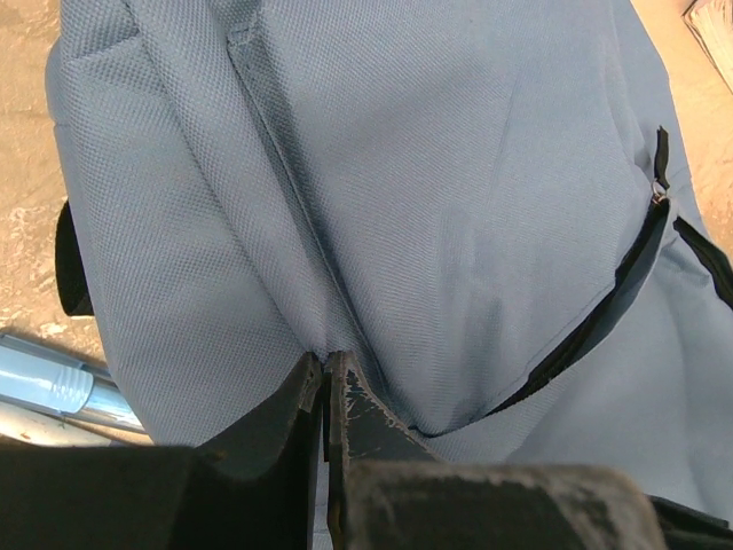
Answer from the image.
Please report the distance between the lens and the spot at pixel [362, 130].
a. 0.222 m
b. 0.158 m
b
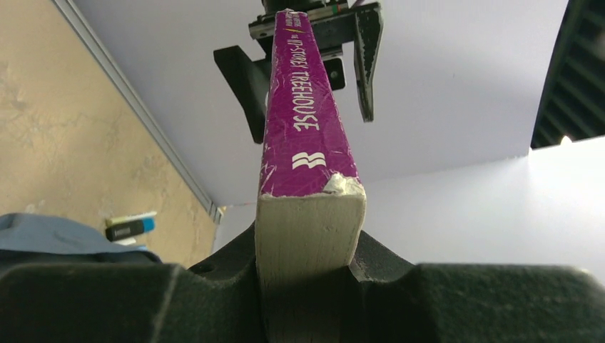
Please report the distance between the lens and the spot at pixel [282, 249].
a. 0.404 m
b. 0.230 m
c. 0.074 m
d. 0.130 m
c
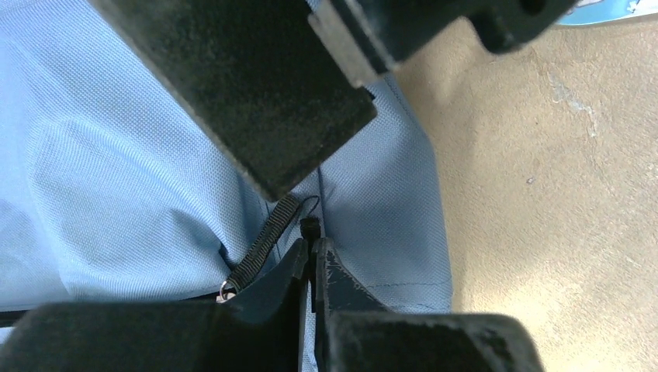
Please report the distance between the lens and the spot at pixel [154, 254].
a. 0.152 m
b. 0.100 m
a
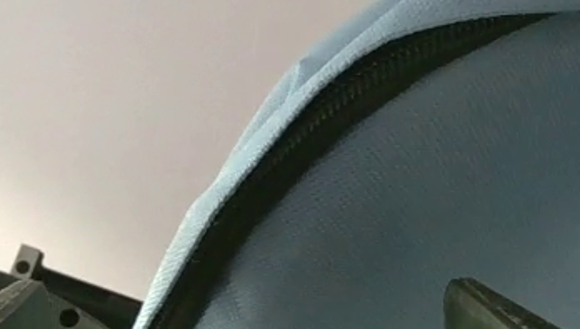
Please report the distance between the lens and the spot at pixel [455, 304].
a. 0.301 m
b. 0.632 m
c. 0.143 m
c
